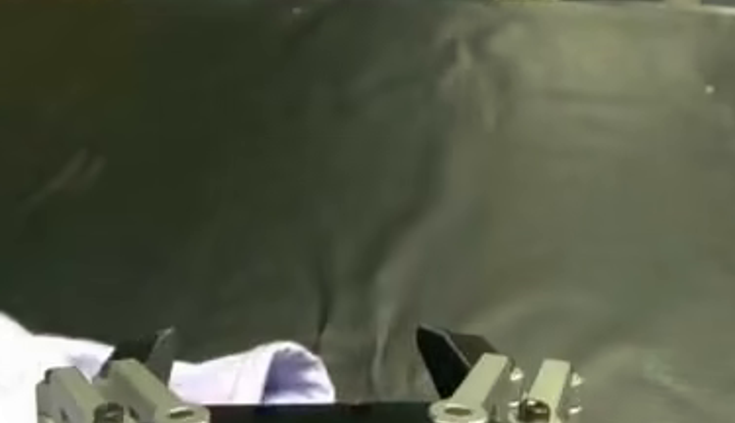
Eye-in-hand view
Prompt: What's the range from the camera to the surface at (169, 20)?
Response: Around 51.6 cm

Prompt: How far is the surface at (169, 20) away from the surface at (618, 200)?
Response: Around 36.9 cm

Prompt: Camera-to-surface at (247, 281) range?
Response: Around 31.6 cm

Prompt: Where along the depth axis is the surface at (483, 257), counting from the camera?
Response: Around 32.2 cm

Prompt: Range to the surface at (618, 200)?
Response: Around 34.6 cm

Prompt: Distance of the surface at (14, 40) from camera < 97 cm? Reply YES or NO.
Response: YES

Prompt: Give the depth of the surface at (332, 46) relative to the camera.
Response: Around 47.1 cm

